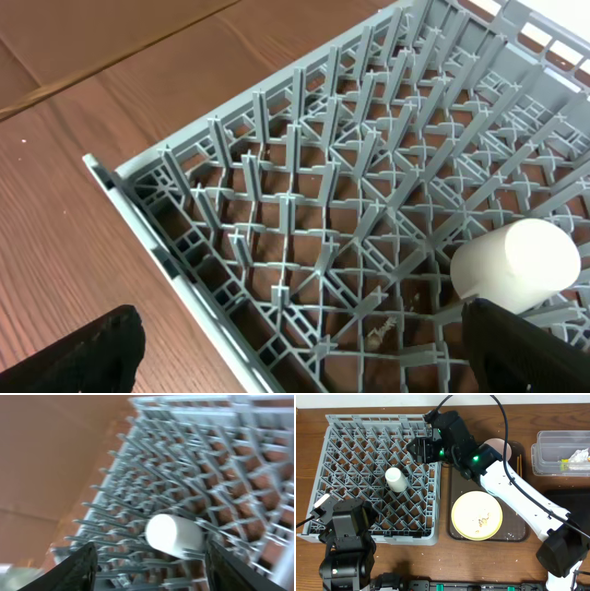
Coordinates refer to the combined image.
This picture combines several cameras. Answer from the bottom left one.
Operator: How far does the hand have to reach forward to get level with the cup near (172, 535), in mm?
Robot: About 149mm.
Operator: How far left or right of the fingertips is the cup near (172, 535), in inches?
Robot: About 1.5in to the right, I think.
